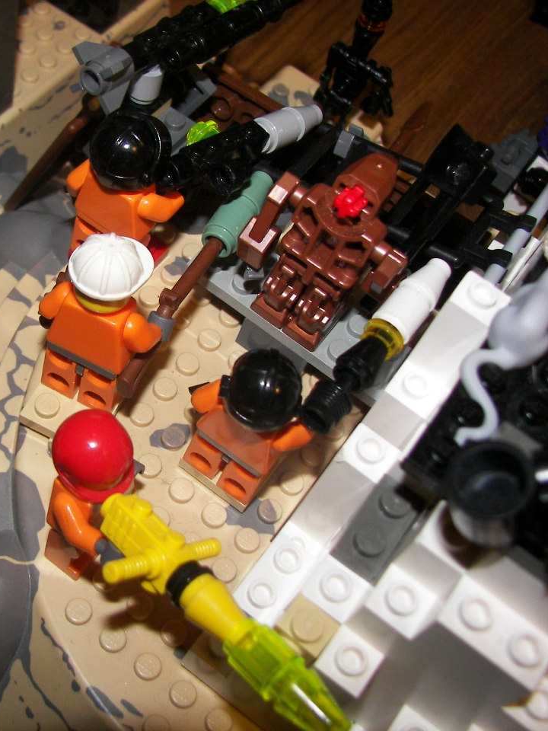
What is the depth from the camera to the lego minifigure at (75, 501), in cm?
17.3
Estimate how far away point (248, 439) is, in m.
0.17
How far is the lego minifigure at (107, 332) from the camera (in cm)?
18.8
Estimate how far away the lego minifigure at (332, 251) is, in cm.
18.9
